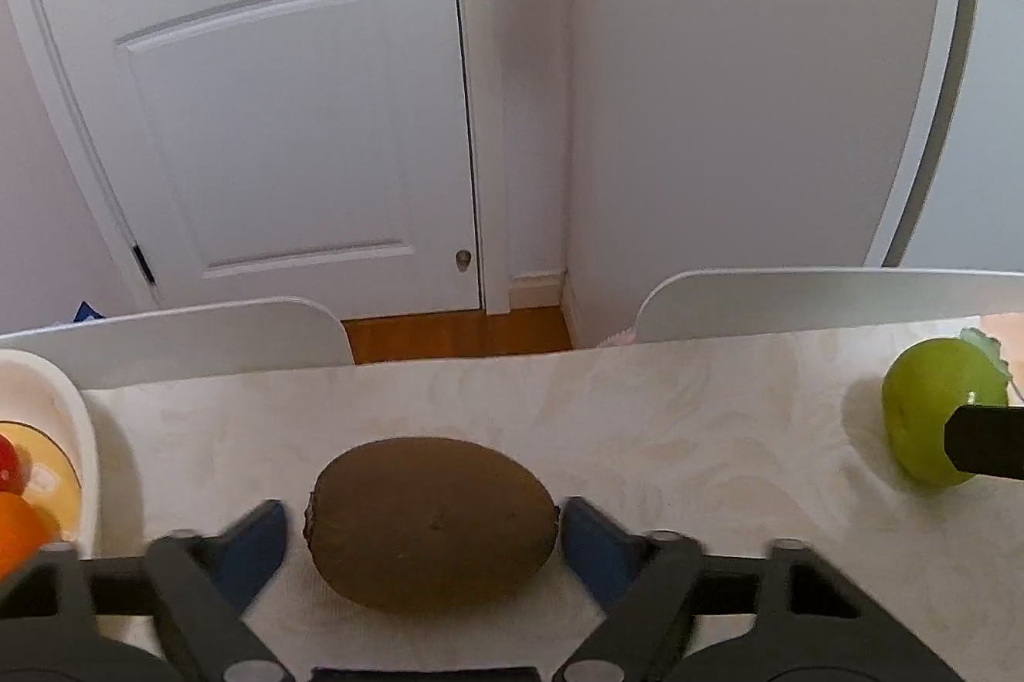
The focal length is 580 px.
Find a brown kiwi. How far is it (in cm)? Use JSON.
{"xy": [422, 525], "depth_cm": 13.0}
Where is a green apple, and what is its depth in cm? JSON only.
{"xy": [910, 416], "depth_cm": 13.7}
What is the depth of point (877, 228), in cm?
24.1
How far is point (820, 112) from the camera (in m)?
0.27
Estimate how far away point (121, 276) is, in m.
1.19
